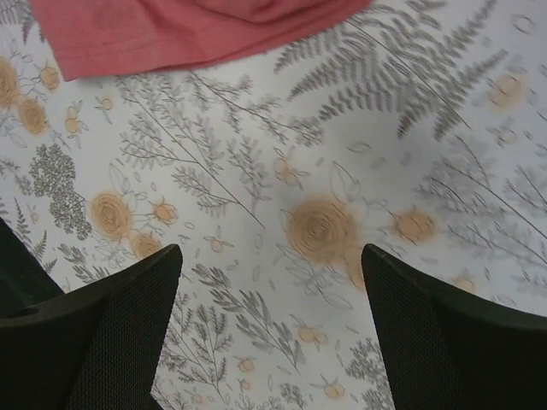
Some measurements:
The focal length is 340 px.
If I poke the pink cloth at (97,38) on its left side, will it slide toward the centre of the photo? yes
To move the pink cloth at (97,38) toward the middle of the image, do I slide it left or right? right
If the camera were level and pointing due south, would the floral cloth at (388,130) be toward the east or west? west
